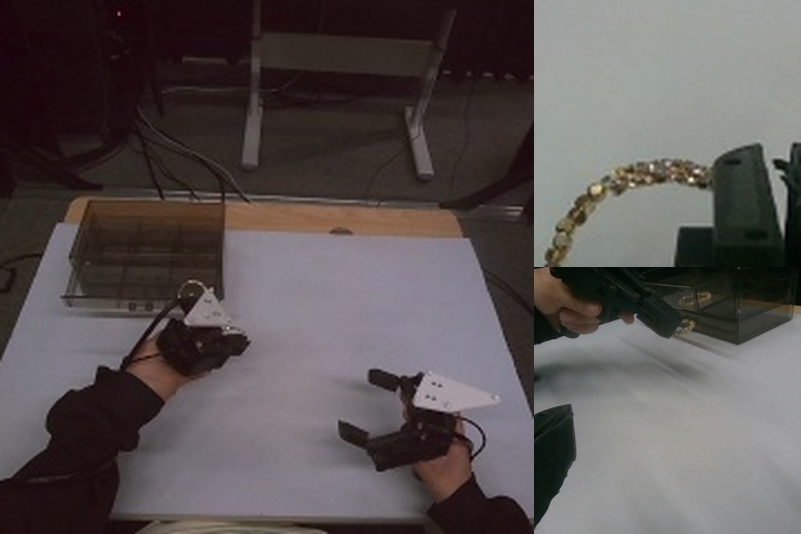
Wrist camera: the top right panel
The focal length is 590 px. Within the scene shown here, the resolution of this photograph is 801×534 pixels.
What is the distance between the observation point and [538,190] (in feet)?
0.648

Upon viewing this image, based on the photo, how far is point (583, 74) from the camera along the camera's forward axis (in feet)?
0.740

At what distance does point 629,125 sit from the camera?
0.210 m

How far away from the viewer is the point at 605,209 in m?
0.191

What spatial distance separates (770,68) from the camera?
0.222 metres

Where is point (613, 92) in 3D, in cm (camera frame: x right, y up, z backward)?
(-1.9, 1.5, -21.9)

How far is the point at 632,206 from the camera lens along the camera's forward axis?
0.628ft

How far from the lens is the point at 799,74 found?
0.219 m

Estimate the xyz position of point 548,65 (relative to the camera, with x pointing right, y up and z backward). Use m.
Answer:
(-0.044, 0.025, -0.229)

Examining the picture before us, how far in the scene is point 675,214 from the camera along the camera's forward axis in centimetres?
18.9

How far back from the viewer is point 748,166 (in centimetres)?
9.6

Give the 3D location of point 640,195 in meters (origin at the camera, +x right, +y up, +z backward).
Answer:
(-0.009, -0.021, -0.194)
